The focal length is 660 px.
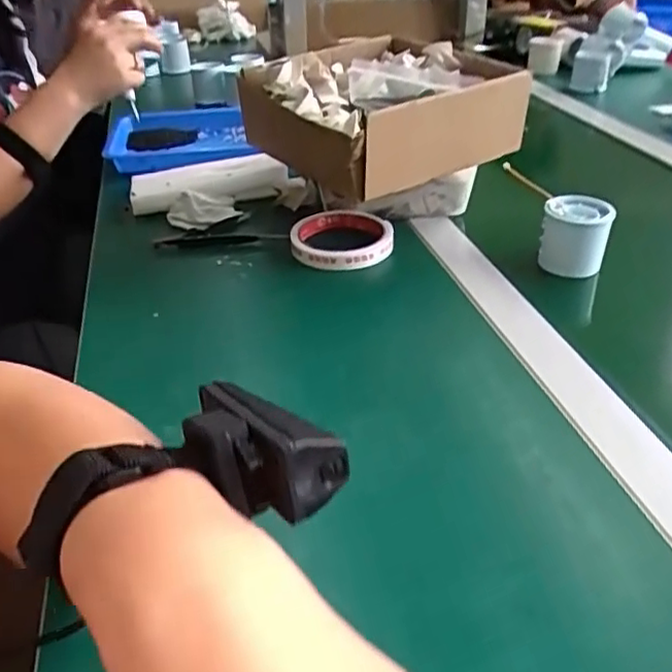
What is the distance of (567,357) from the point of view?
1.893 ft

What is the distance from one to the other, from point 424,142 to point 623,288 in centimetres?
115.9

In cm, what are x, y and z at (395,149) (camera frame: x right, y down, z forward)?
(4.6, -14.4, 50.9)

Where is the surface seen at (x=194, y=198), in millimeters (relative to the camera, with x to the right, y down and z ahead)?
(-138, -134, 643)

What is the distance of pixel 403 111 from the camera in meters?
0.49

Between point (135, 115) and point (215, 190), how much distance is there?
228 millimetres

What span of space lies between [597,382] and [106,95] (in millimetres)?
621

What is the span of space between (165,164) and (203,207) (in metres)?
0.15

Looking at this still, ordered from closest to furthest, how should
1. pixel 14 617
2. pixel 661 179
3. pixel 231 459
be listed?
1. pixel 231 459
2. pixel 14 617
3. pixel 661 179

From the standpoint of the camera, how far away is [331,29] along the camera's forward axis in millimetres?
1269

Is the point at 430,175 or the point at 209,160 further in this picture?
the point at 209,160

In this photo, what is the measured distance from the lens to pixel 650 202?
4.709 feet

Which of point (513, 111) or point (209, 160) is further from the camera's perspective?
point (209, 160)

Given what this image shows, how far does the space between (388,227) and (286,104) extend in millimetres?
138

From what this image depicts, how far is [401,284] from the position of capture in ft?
1.86

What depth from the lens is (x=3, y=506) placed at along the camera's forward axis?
11.54 inches

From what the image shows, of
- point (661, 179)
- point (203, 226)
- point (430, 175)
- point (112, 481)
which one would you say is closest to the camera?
point (112, 481)

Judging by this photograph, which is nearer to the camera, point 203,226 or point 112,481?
point 112,481

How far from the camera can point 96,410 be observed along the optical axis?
0.984 feet

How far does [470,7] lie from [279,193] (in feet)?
2.46

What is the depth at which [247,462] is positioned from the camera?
0.23m

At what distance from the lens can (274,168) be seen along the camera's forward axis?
679 mm

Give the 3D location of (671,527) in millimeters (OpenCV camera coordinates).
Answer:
(302, 172, 593)
